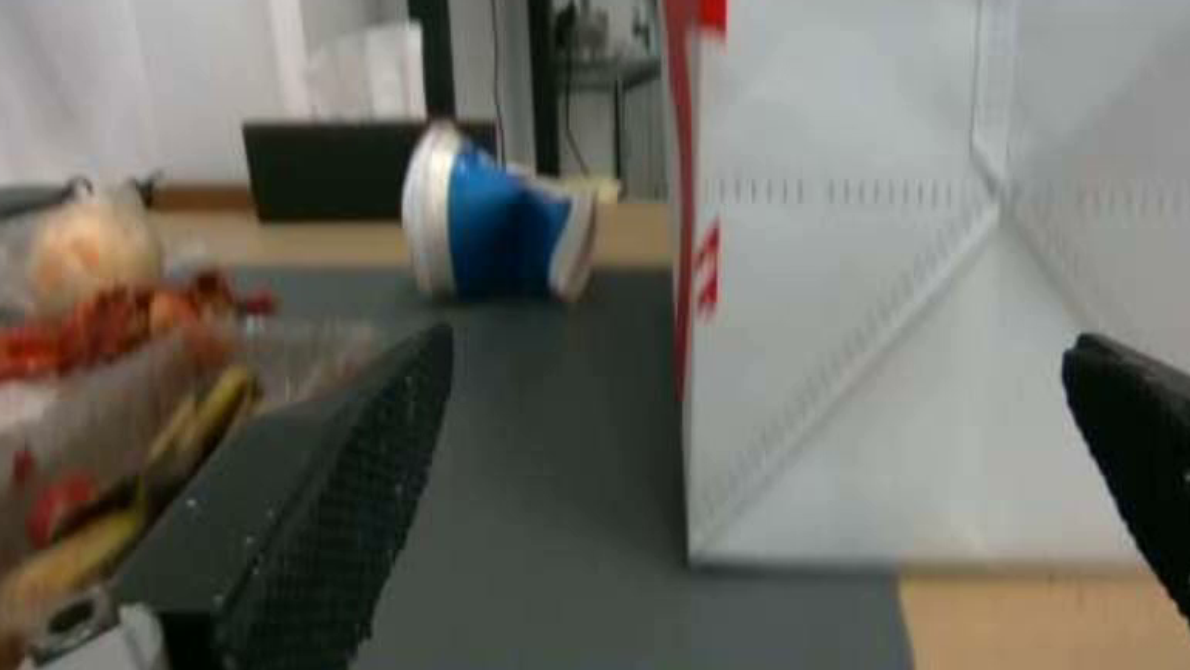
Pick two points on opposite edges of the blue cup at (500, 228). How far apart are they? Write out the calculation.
Physical size ~ 12.9 cm
Endpoints: (402, 196), (597, 261)
Size in the image = sqrt((597 - 402)**2 + (261 - 196)**2) = 206 px
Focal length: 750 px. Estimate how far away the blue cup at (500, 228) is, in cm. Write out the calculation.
Distance from the camera = focal length * physical size / size in the image = 750 * 12.9 / 206 = 47.0 cm
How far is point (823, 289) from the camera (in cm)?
22.3
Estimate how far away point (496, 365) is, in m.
0.415
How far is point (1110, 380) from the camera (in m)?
0.107
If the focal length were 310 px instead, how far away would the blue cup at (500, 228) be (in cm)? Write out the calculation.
Distance from the camera = focal length * physical size / size in the image = 310 * 12.9 / 206 = 19.4 cm
